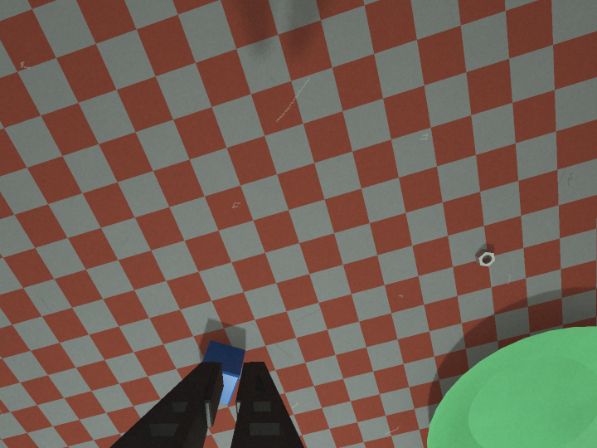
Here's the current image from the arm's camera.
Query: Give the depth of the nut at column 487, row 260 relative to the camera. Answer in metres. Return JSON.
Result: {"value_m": 0.211}
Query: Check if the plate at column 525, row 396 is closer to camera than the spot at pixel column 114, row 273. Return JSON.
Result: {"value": false}
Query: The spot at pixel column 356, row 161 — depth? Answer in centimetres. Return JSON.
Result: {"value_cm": 19.1}
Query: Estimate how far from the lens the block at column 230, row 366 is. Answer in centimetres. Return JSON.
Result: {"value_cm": 21.5}
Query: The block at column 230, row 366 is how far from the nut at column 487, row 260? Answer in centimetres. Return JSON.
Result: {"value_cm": 18.6}
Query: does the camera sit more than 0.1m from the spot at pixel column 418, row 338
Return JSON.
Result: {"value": true}
